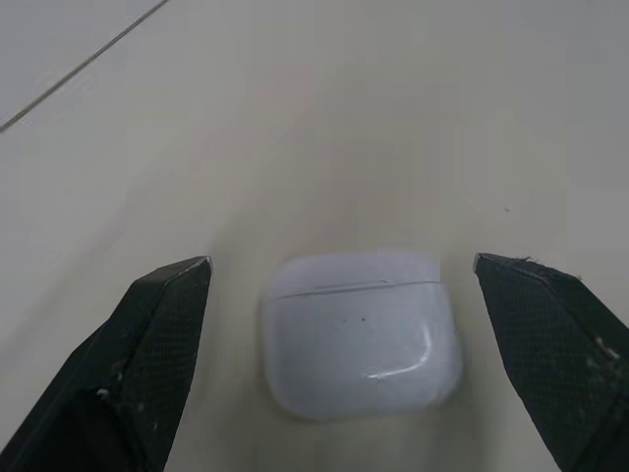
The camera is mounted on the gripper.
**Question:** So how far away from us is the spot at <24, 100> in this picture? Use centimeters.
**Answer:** 16.3 centimeters

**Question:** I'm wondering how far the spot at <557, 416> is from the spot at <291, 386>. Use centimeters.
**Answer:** 5.5 centimeters

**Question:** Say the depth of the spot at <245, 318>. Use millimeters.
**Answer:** 103 millimeters

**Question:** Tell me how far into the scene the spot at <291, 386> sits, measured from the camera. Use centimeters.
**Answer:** 9.4 centimeters

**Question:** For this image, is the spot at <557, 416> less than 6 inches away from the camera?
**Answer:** yes

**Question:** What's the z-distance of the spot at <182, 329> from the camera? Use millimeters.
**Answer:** 77 millimeters

